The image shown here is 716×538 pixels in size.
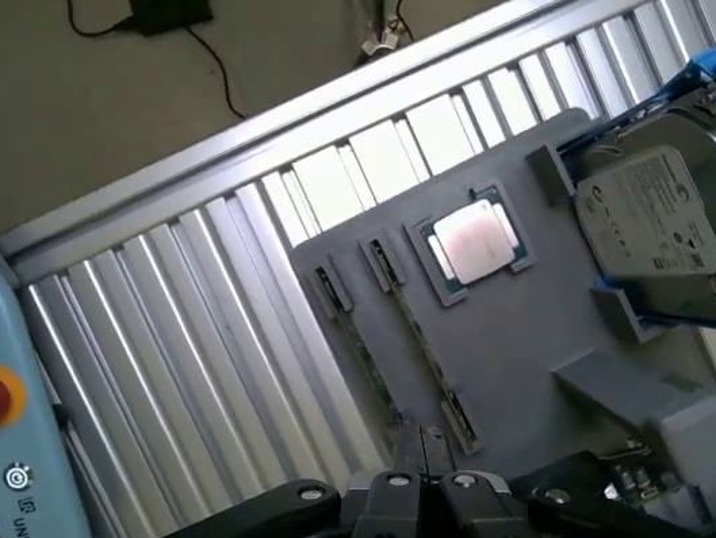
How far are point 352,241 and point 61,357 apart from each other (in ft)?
0.675

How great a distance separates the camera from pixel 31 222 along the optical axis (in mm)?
347

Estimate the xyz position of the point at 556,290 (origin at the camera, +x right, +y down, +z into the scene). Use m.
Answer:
(0.125, 0.014, 0.331)

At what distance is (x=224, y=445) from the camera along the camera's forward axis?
0.348m

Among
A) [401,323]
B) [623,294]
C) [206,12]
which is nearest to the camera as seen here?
[623,294]

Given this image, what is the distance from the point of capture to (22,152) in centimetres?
125.8

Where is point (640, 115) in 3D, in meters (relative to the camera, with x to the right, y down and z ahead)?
(0.122, -0.066, 0.227)

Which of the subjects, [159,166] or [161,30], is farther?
[161,30]

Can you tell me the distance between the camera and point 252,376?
35.0 cm

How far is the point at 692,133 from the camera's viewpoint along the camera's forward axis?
0.196 m

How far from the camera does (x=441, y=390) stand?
13.14 inches

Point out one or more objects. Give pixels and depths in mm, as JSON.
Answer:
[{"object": "processor", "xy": [474, 244], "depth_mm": 319}, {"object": "grey holder", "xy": [524, 363], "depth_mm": 332}]

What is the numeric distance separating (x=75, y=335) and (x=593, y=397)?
31.9cm

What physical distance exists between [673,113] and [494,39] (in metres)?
0.169

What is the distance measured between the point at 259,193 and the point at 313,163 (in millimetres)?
40

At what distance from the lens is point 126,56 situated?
124.2cm

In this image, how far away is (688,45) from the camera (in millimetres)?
338

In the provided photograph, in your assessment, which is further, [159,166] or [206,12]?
[206,12]
